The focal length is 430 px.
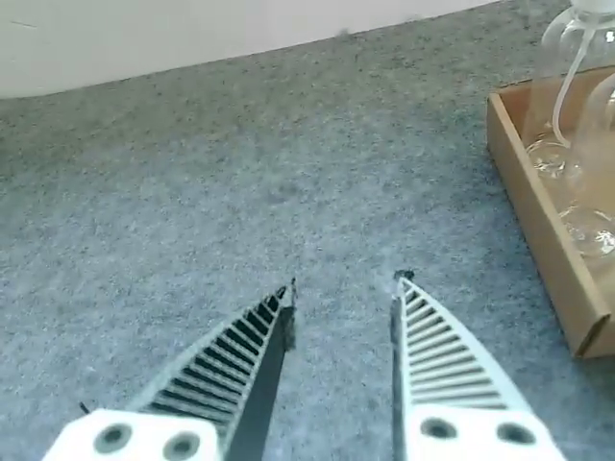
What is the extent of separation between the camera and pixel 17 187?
14.83 inches

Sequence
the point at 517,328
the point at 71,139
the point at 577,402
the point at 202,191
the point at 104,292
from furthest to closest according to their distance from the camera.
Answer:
the point at 71,139 → the point at 202,191 → the point at 104,292 → the point at 517,328 → the point at 577,402

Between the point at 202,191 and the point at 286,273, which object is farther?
the point at 202,191

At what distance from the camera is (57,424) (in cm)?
23.2

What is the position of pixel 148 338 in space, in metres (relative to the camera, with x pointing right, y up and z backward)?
(-0.092, -0.064, -0.253)

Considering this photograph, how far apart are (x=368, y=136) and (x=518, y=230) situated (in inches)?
4.87

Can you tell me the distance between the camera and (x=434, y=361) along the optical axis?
0.309 ft

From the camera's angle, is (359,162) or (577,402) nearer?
(577,402)

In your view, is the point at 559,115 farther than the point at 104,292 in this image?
No

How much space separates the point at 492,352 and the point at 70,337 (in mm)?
239

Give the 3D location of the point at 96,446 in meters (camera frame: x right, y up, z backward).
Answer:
(-0.036, -0.037, -0.074)

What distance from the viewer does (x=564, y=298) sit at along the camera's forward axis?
0.192 meters

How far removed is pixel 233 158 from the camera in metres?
0.335

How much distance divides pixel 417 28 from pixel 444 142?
0.498 feet

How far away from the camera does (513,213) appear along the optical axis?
24.8 cm

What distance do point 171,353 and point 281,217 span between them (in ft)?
0.349

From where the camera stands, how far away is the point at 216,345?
0.105m

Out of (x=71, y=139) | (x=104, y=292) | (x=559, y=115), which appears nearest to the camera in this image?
(x=559, y=115)

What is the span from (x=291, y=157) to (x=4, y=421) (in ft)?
0.781

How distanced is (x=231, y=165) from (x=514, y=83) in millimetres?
217

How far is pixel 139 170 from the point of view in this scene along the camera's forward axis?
1.155 ft

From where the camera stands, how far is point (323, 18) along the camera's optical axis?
400mm

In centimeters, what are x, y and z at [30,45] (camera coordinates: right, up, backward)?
(-27.7, 18.3, -43.4)
